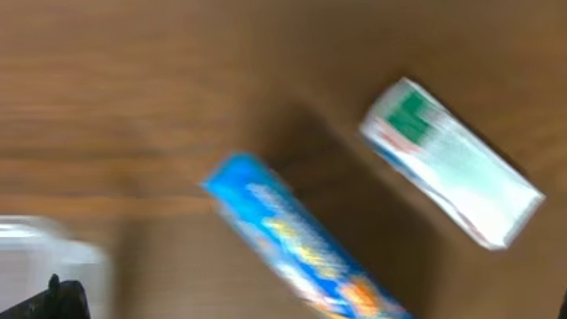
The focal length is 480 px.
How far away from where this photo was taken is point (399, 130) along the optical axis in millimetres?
317

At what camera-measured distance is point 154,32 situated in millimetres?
364

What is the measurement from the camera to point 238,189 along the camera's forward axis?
0.762 feet

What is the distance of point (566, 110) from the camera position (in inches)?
13.80

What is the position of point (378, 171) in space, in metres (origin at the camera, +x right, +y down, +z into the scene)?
(0.070, 0.009, 0.341)

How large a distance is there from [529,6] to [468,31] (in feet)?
0.194

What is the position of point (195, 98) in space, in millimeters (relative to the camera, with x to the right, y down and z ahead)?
(-63, -45, 353)

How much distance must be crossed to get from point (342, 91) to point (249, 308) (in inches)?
6.59

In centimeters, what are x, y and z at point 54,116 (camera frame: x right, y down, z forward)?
(-16.2, -3.1, 35.1)

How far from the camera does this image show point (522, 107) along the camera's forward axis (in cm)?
35.1

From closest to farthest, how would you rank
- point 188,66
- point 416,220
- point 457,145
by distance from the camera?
point 457,145 < point 416,220 < point 188,66

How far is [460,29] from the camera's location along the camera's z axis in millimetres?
365

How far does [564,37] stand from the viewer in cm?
36.4

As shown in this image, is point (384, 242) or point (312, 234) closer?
point (312, 234)

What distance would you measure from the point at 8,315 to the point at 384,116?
0.271 m

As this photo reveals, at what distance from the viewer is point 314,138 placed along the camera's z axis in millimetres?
347

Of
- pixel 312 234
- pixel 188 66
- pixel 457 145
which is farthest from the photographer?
pixel 188 66

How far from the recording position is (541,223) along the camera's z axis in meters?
0.333

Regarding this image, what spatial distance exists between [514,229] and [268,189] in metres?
0.204

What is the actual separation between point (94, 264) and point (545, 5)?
0.395 meters

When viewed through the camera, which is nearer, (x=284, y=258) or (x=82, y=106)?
(x=284, y=258)

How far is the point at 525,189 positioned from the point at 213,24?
10.04 inches

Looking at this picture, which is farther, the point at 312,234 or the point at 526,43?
the point at 526,43
